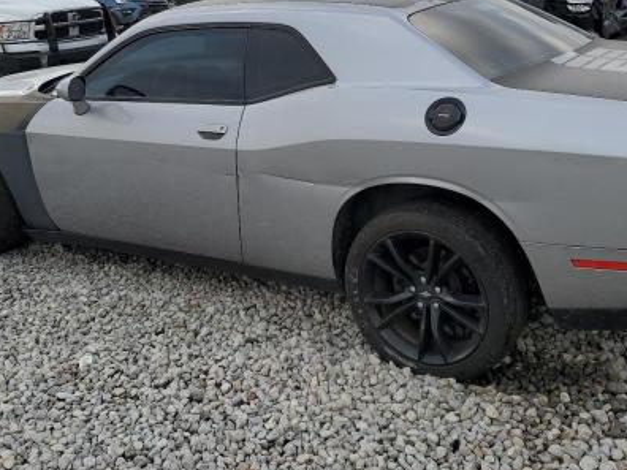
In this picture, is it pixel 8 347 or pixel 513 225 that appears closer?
pixel 513 225

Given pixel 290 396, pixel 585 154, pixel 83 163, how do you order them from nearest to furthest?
pixel 585 154
pixel 290 396
pixel 83 163

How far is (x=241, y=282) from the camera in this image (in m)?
4.19

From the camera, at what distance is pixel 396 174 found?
294 centimetres

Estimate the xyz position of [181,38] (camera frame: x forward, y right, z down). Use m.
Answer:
(3.69, -0.64, -0.96)

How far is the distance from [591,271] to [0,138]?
3225 mm

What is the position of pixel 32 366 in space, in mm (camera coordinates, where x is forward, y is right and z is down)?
(3553, -1272, 591)

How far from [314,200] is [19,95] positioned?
2.15 m

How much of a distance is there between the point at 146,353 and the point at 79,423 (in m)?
0.53

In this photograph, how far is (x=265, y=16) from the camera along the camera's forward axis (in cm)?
344

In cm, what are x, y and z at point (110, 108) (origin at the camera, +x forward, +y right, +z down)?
(384, -102, -64)

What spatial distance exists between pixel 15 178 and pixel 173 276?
1.05m

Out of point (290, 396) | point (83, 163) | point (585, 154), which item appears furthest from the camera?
point (83, 163)

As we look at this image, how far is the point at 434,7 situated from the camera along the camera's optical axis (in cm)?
342

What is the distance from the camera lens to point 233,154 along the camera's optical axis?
132 inches

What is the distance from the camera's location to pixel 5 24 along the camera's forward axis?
10167 millimetres

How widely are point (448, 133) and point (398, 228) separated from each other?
43cm

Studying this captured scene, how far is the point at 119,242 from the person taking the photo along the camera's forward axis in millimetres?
4071

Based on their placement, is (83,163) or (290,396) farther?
(83,163)

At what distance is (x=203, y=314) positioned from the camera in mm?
3880

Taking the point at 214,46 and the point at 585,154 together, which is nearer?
the point at 585,154

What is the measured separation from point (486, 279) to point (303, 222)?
841 millimetres

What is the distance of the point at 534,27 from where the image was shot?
3651 mm
